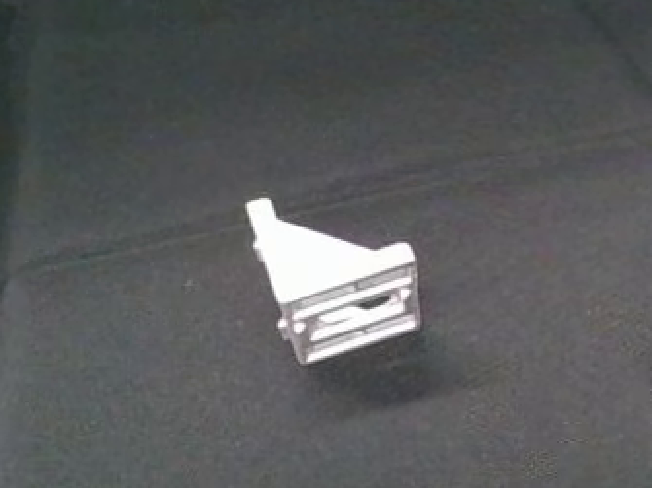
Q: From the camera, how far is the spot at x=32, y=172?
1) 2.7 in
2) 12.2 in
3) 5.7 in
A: 2)
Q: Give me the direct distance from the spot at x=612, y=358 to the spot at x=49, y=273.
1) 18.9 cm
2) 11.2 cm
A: 1)
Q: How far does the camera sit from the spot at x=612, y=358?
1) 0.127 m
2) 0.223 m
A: 2)
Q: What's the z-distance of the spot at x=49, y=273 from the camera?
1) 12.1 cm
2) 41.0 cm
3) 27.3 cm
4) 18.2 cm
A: 3)
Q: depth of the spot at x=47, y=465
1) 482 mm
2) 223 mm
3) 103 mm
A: 2)
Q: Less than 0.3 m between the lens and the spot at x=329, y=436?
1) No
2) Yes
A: 2)
